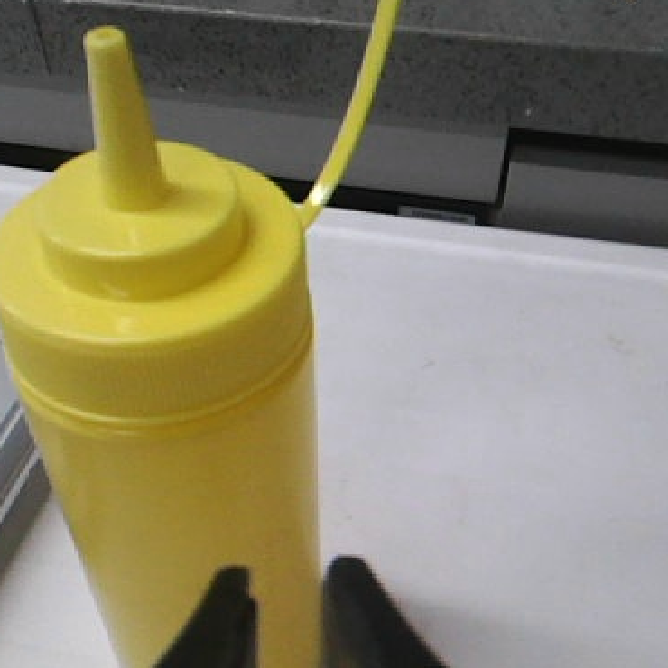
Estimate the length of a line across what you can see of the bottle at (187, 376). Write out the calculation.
Physical size: about 5.6 cm
Edges: (20, 394), (311, 363)
Apparent size = sqrt((311 - 20)^2 + (394 - 363)^2) = 293 px
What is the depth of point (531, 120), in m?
0.386
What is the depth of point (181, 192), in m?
0.160
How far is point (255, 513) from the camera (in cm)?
18.8
